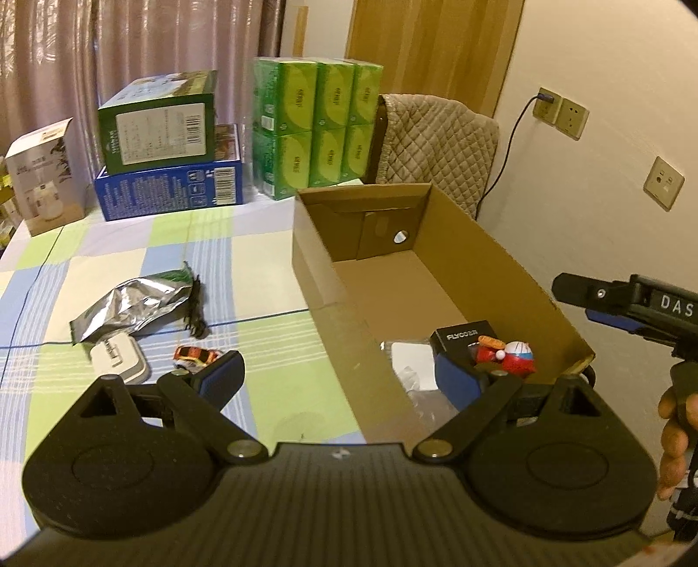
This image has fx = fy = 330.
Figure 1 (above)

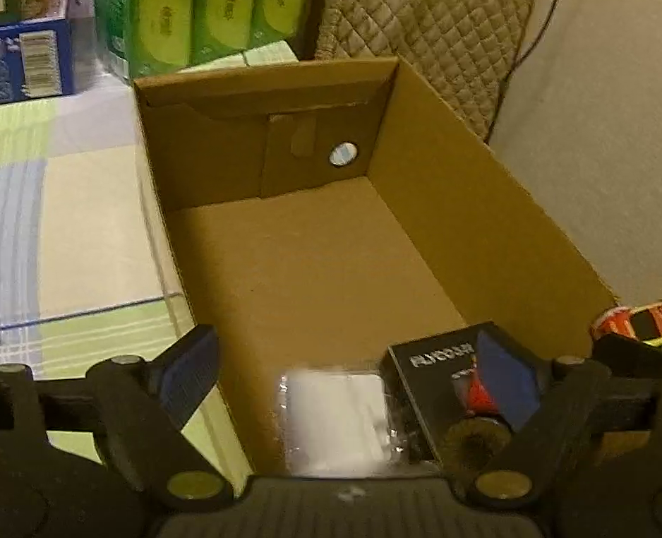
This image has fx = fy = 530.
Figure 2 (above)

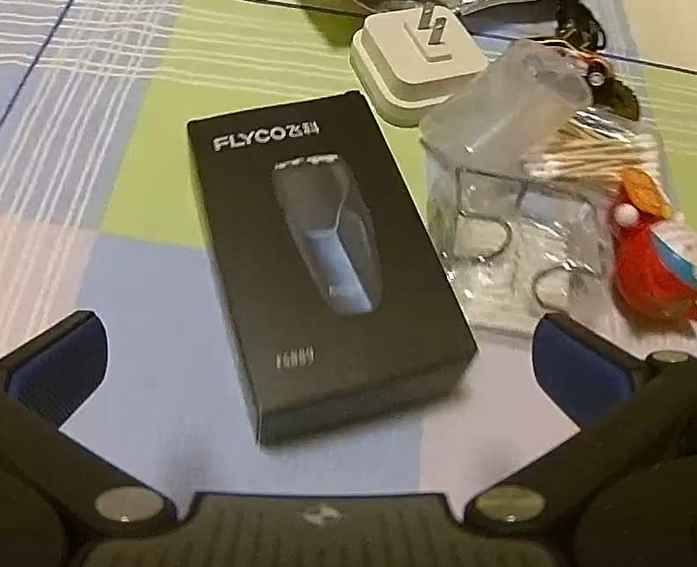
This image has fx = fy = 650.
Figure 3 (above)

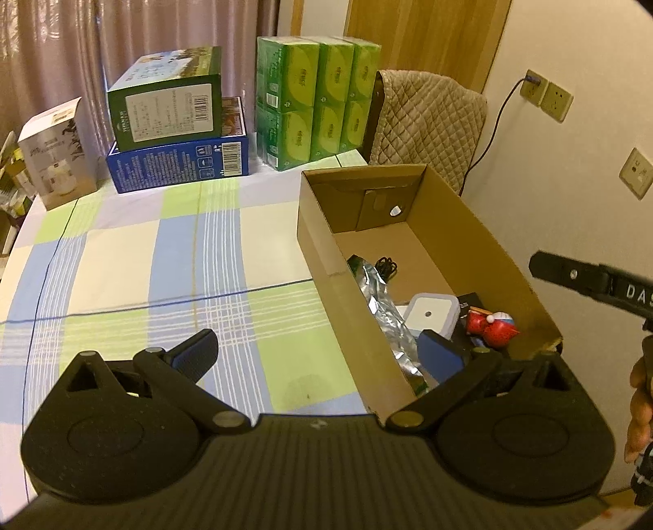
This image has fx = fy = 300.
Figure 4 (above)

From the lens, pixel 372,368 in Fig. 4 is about 283 mm away.
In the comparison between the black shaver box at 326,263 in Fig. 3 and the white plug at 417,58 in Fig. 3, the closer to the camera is the black shaver box.
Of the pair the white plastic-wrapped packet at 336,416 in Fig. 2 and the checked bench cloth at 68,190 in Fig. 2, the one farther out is the checked bench cloth.
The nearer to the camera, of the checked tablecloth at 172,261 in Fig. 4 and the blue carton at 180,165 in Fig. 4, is the checked tablecloth.
